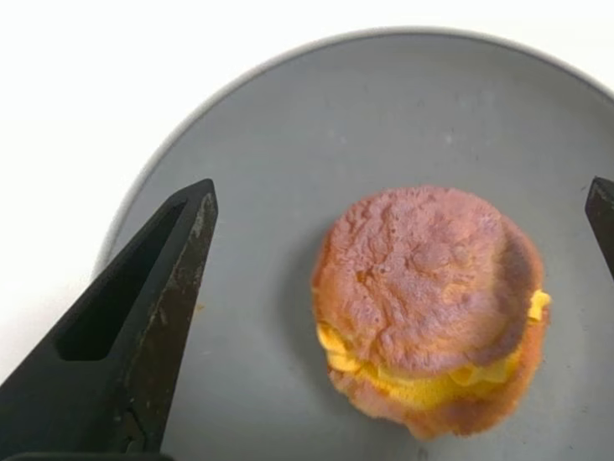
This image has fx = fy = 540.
Question: Estimate, in the real 3D scene, the distance from the pastry at 430,309 to the gray plate at 344,99.
Answer: Approximately 112 millimetres.

Question: Find the distance between the spot at 200,210 and the spot at 70,227.
Answer: Approximately 179 millimetres.

Question: Give me the range from the camera to the gray plate at 344,99.
Answer: Approximately 228 millimetres.

